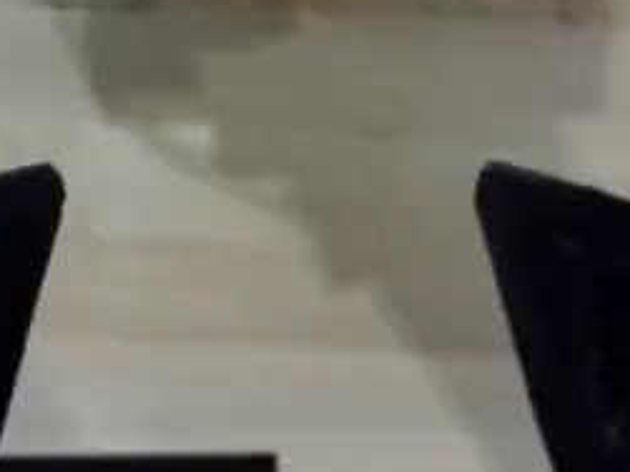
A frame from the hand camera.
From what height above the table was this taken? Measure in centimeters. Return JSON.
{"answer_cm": 33.8}
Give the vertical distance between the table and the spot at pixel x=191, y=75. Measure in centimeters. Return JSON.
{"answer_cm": 0.0}
